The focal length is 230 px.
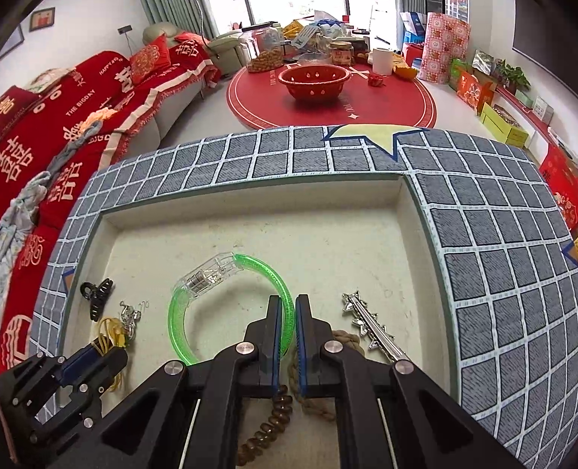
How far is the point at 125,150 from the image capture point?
813mm

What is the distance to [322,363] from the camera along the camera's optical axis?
0.229ft

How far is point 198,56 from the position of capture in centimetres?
134.4

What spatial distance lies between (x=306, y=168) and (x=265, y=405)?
0.196 m

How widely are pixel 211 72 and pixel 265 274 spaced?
2167mm

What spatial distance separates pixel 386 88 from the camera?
551mm

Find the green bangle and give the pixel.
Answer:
(232, 285)

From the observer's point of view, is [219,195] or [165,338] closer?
[165,338]

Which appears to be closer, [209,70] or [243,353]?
[243,353]

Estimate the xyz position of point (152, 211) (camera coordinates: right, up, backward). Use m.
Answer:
(-0.124, 0.022, -0.185)

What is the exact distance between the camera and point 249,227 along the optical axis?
7.15 inches

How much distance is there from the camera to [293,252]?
165 millimetres

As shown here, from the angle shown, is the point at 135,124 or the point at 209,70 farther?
the point at 209,70

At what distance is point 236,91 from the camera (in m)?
0.657

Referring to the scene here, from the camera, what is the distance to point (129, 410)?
37 mm

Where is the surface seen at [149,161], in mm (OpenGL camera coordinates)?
(-200, 107, -279)

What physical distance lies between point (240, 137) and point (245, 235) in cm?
15.0

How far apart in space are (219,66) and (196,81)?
0.495 m
